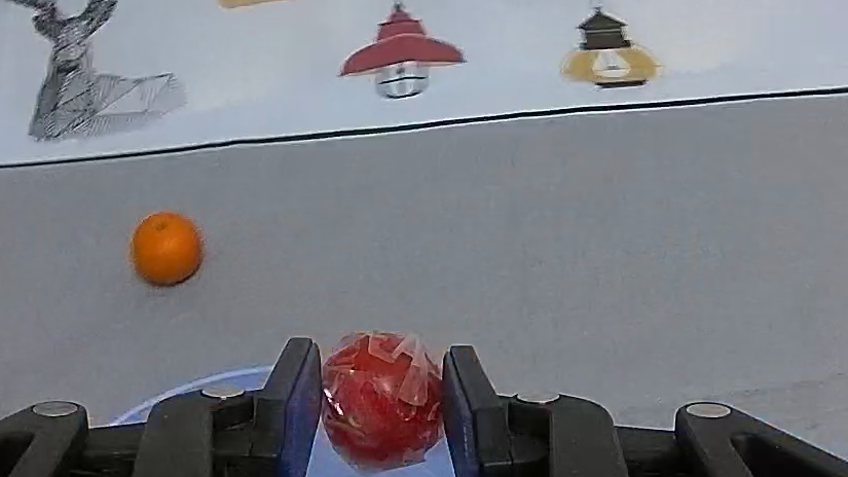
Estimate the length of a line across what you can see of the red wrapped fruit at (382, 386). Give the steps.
Physical size ≈ 2.7 cm
Opposite edges: (382, 333), (382, 470)
Size in the image = 470 − 333 = 137 px
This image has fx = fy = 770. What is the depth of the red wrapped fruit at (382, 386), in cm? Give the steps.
Distance = focal length × physical size / size in the image = 770 × 2.7 / 137 = 15.2 cm
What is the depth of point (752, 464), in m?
0.08
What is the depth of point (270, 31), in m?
0.53
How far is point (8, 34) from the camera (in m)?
0.57
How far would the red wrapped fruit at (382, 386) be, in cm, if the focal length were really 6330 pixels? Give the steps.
Distance = focal length × physical size / size in the image = 6330 × 2.7 / 137 = 124.8 cm
